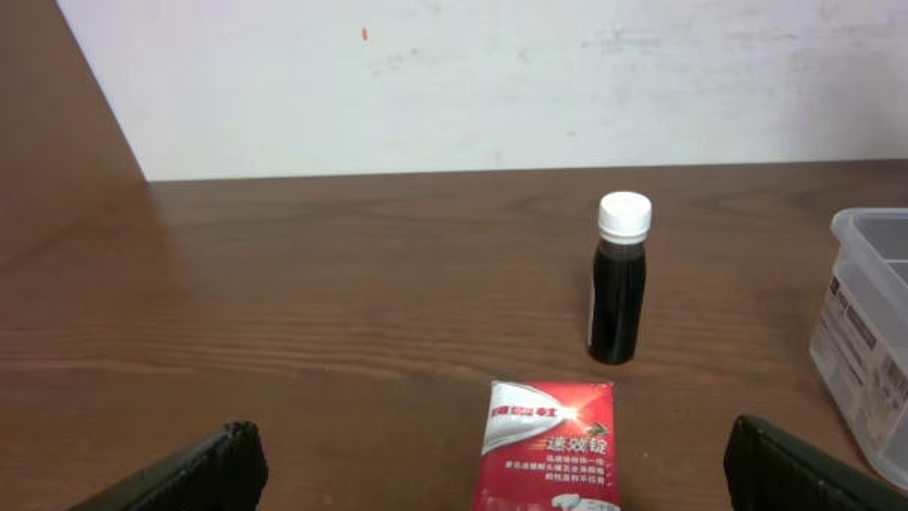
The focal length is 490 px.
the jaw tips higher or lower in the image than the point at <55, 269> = Lower
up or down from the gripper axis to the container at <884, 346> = Down
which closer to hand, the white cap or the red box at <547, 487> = The red box
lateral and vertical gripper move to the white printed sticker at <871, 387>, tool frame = Right: 0.197 m and down: 0.087 m
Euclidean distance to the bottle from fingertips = 0.214 m
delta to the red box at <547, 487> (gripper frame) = Right: 0.027 m, down: 0.093 m and forward: 0.067 m
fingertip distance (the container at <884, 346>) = 0.234 m
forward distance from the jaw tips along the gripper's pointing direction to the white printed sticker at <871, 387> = 0.122 m
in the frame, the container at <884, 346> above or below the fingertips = Above
